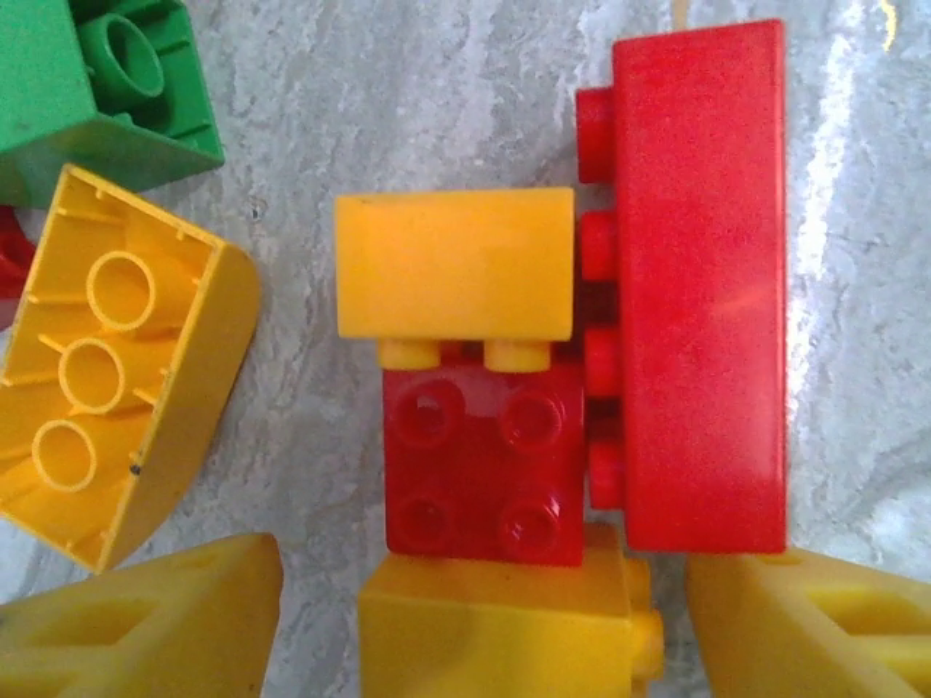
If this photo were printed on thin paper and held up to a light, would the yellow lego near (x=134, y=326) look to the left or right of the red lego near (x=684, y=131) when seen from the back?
Right

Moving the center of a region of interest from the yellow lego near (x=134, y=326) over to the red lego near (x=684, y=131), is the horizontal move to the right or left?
Right

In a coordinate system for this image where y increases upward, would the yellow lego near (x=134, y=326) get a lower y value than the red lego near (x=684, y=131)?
Yes

